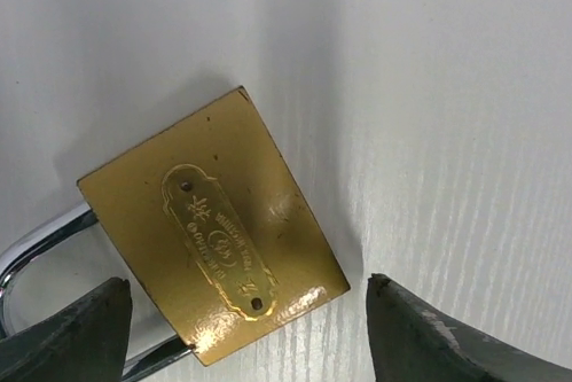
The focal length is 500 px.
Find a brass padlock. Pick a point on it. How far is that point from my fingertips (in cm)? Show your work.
Where the fingertips would meet: pixel (246, 286), depth ≈ 14.9 cm
Brass padlock: pixel (200, 205), depth ≈ 13.4 cm
Forward = object depth - fingertip depth = 13.4 - 14.9 = -1.5 cm
Right of the fingertips ≈ -1.2 cm
Down from the fingertips ≈ -2.4 cm
Straight-line distance = sqrt(forward^2 + right^2 + down^2) = sqrt((-1.5)^2 + (-1.2)^2 + (-2.4)^2) = 3.1 cm
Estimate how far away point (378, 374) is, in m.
0.134
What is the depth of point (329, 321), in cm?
16.4
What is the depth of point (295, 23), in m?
0.135
